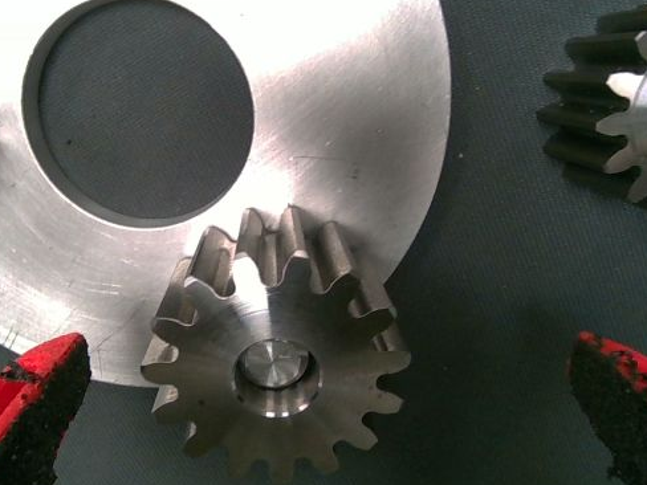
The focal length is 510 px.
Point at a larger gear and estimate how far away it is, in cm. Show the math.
Pixel: (275, 342)
Opposite edges: (175, 422), (369, 281)
Apparent size = sqrt((369 - 175)^2 + (422 - 281)^2) = 240 px
Actual size: about 4.6 cm
Depth = focal length * actual size / apparent size = 510 * 4.6 / 240 = 9.8 cm
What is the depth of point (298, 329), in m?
0.092
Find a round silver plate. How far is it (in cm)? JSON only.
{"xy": [340, 48], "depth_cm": 10.8}
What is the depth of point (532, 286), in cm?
13.0
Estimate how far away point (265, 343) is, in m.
0.098
